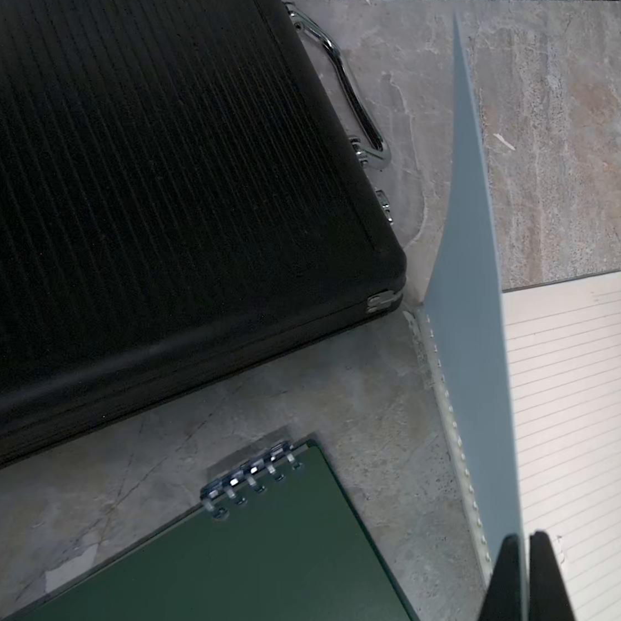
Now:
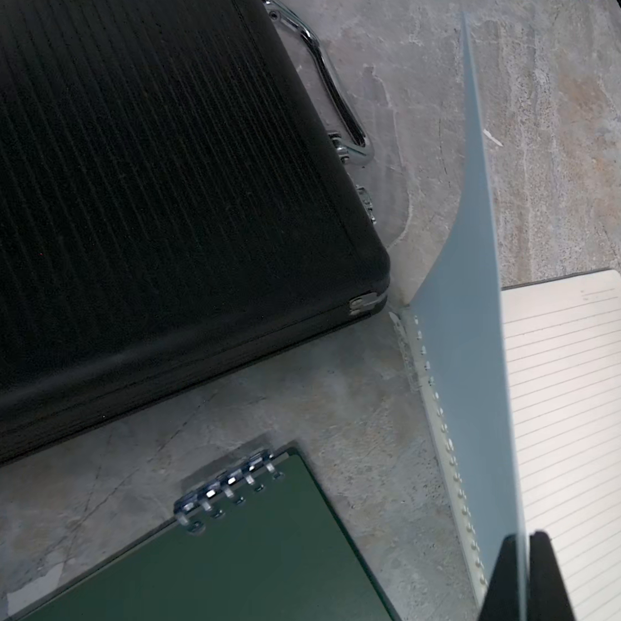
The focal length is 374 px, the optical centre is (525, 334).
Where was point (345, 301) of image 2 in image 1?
[363, 299]
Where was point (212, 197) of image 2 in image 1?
[240, 198]
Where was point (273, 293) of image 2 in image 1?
[295, 290]
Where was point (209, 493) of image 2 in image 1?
[233, 481]
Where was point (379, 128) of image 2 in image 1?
[396, 133]
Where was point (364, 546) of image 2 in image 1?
[378, 537]
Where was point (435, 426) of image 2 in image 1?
[448, 422]
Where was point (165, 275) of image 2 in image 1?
[196, 271]
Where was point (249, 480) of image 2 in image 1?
[271, 469]
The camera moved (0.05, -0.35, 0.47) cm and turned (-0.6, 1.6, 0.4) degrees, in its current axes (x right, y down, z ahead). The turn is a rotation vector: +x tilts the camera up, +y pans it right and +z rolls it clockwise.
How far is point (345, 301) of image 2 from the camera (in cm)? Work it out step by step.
In image 1: (363, 299)
Lens distortion: small
Without the rotation = (363, 299) rotated by (0.6, -1.6, -0.4) degrees = (350, 296)
Parallax in x = 350 - 345 = 5 px, too small to triangulate
Estimated depth ≈ 19.3 cm
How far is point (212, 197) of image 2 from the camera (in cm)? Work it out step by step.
In image 1: (240, 198)
Lens distortion: small, but non-square pixels can throw off triangulation
Estimated depth ≈ 17.1 cm
